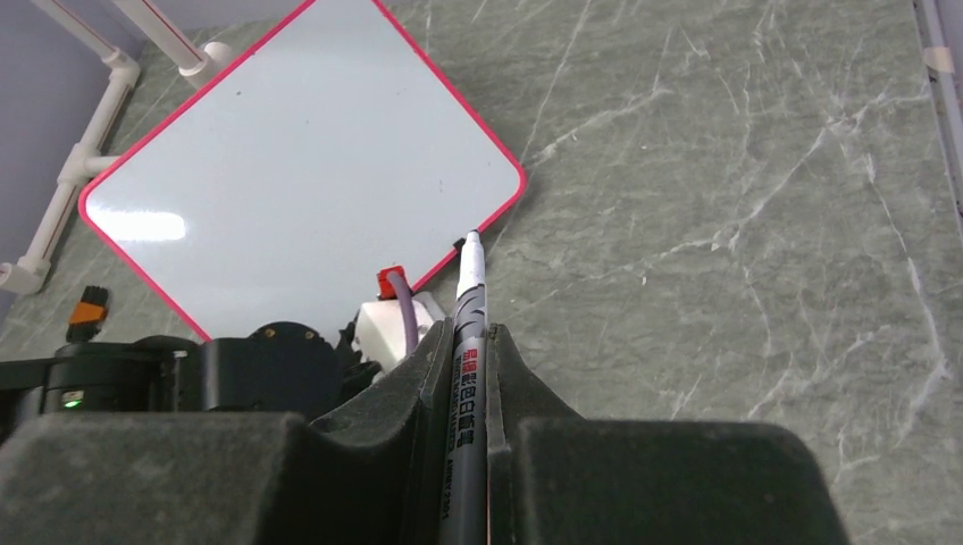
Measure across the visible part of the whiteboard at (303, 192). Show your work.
Actual size ~ 34.7 cm
Opposite edges: (172, 306), (440, 75)
Size in the image = sqrt((440 - 172)**2 + (306 - 75)**2) = 354 px
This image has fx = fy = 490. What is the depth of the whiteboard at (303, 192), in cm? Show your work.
Depth = focal length * actual size / size in the image = 490 * 34.7 / 354 = 48.0 cm
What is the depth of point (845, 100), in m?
0.493
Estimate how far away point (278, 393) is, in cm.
24.5
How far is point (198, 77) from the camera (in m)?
0.493
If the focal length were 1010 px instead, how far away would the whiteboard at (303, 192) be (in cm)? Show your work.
Depth = focal length * actual size / size in the image = 1010 * 34.7 / 354 = 99.0 cm
